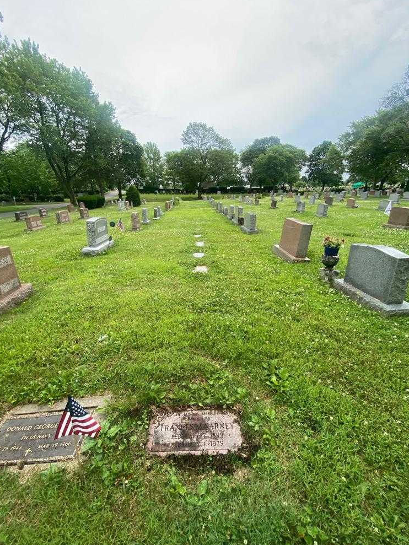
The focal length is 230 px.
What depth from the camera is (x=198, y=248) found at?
945 cm

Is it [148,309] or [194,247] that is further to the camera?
[194,247]

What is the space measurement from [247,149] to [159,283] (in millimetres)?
66997

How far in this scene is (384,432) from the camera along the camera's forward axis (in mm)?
2388

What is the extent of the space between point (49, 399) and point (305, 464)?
301 cm

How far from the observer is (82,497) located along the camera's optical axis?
6.49 feet

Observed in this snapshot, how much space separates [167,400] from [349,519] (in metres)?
1.93

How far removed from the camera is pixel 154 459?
223 cm

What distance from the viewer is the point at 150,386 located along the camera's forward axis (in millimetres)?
2982

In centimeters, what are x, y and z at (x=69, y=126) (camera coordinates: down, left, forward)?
(-1717, 1581, 2657)

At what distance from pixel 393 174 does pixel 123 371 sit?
51150 millimetres

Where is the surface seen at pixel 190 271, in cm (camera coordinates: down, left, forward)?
(-4, 43, 694)

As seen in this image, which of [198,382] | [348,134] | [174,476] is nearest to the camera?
[174,476]

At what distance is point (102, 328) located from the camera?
4.23 m

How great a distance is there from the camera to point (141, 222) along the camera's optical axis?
644 inches

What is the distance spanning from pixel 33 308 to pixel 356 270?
7302mm

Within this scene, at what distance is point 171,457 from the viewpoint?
2.25 meters

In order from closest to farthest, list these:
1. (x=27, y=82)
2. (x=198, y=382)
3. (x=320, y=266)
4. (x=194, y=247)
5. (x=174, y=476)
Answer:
(x=174, y=476), (x=198, y=382), (x=320, y=266), (x=194, y=247), (x=27, y=82)

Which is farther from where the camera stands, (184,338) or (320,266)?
(320,266)

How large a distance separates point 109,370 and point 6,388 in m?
1.30

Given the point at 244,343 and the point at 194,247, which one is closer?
the point at 244,343

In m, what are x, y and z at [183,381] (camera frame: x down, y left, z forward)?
(1.46, 0.28, 3.07)

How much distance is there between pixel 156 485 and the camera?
2052 millimetres
